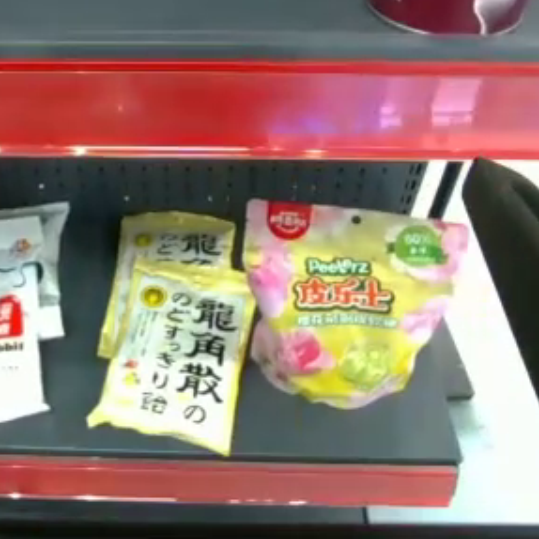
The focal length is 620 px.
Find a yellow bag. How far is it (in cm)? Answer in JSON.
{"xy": [171, 382], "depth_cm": 58.8}
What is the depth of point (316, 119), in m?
0.252
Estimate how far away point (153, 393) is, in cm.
58.1
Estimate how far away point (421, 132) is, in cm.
25.4
